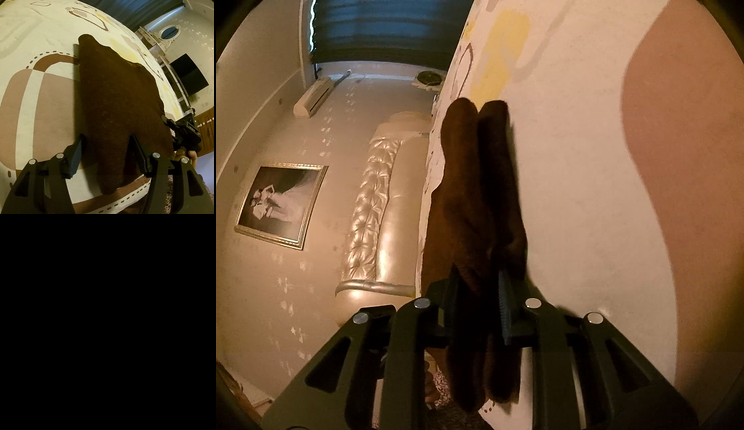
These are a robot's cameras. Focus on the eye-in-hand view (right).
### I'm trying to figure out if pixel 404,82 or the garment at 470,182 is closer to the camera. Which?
garment at 470,182

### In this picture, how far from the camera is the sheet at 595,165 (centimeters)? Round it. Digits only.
7

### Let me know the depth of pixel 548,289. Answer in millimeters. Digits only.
86

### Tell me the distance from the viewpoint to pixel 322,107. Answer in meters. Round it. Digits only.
1.79

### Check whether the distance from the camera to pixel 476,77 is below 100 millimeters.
nope

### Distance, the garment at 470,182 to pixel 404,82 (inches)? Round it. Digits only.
122

